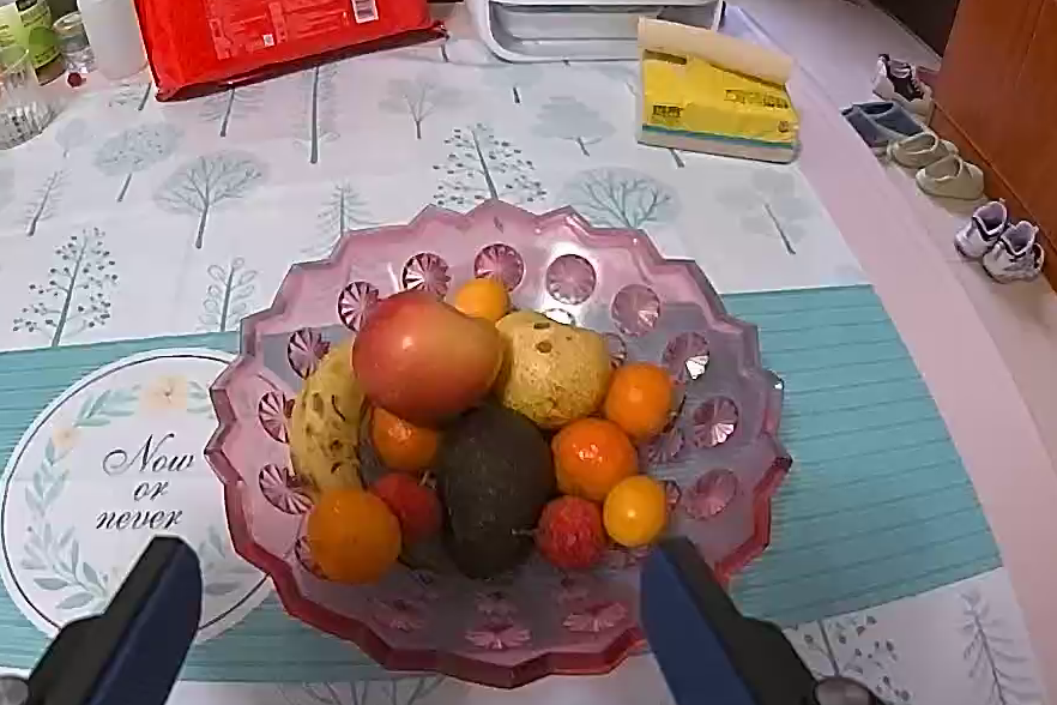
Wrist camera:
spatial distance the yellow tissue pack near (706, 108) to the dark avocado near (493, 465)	37.8cm.
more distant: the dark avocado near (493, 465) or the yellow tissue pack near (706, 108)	The yellow tissue pack.
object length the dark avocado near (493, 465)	7.8cm.
